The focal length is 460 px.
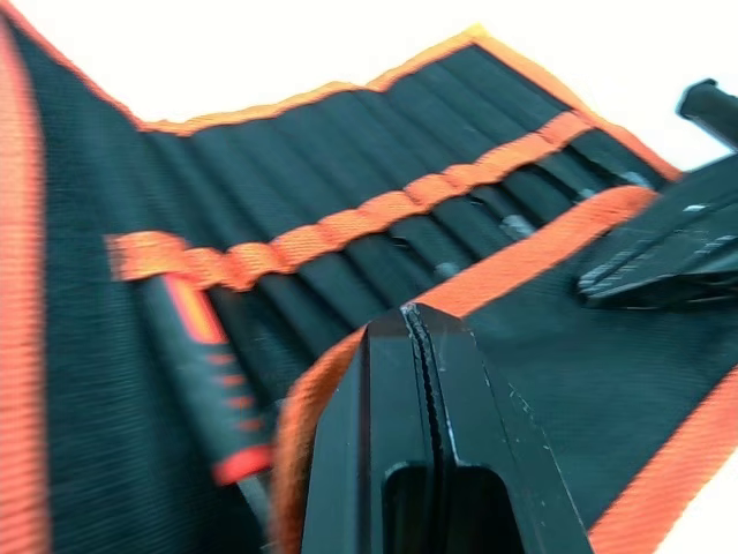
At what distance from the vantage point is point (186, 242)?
0.113 metres

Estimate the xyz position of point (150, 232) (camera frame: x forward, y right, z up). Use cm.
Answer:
(11.1, -5.4, 1.0)

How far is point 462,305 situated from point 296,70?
0.133m

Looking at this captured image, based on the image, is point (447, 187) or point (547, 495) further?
point (447, 187)

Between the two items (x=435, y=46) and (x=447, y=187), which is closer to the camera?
(x=447, y=187)

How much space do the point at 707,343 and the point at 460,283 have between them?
5.8 cm

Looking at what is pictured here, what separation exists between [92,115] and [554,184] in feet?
0.485

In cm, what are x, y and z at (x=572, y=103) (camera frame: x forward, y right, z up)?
(17.2, 7.7, 6.5)

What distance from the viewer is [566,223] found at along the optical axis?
13.1cm

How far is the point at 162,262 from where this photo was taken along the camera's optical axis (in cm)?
10.5

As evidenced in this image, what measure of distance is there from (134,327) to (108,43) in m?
0.167

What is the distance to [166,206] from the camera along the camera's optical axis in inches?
4.76

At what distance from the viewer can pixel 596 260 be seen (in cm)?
11.8

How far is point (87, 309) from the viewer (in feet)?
0.302

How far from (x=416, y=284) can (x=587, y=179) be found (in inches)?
2.88

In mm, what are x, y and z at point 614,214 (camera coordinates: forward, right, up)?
(133, 72, 18)

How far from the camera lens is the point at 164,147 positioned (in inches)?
5.61

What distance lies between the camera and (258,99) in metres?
0.174

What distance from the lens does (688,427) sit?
9.3 cm

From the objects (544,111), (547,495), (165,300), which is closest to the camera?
(547,495)

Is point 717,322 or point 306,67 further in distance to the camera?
point 306,67

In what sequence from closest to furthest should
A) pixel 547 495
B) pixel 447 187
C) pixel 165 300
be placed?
pixel 547 495, pixel 165 300, pixel 447 187

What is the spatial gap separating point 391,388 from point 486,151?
0.370ft
